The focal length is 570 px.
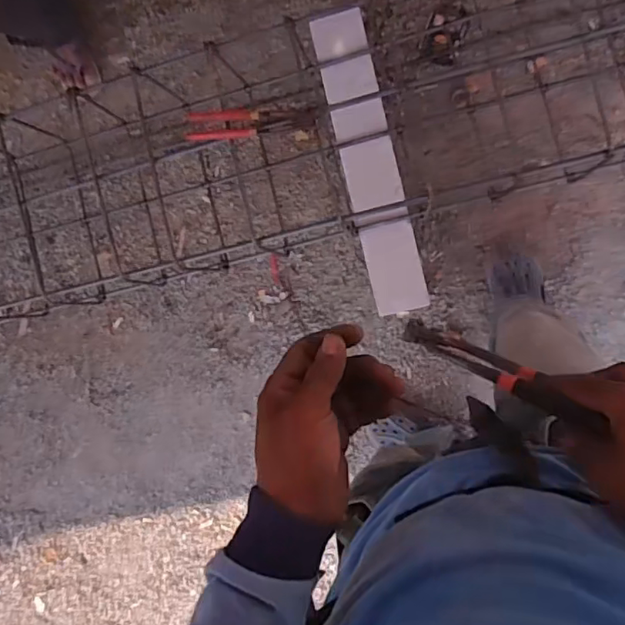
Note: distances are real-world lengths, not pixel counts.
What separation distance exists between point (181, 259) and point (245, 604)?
1.027m

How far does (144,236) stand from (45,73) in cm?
47.0

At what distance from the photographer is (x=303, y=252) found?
1.267m

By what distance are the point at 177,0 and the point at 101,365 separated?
882mm

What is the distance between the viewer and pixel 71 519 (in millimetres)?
1357

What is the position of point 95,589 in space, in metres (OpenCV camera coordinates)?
(-0.517, 0.662, 1.362)

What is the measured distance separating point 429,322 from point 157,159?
2.406ft

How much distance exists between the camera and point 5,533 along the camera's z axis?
138.3 centimetres

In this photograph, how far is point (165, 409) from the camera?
133.1 centimetres

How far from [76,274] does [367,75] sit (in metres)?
0.830

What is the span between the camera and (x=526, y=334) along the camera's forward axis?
0.734m

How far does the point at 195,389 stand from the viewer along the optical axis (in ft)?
4.299

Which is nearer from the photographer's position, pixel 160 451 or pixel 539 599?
pixel 539 599

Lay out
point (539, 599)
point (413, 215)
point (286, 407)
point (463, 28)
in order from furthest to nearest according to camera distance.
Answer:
point (463, 28) → point (413, 215) → point (286, 407) → point (539, 599)

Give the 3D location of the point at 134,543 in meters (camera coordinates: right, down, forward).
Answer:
(-0.420, 0.545, 1.343)

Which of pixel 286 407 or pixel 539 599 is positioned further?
pixel 286 407

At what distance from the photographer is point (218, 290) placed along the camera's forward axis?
130.8 cm

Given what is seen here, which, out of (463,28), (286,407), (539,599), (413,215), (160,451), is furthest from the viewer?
(160,451)

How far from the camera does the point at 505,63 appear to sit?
1.133m

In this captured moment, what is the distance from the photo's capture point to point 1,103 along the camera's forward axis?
1401mm

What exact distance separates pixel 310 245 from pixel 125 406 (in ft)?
1.896

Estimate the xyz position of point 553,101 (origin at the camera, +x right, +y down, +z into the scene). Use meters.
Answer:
(0.491, -0.430, 1.145)

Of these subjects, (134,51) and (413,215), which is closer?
(413,215)
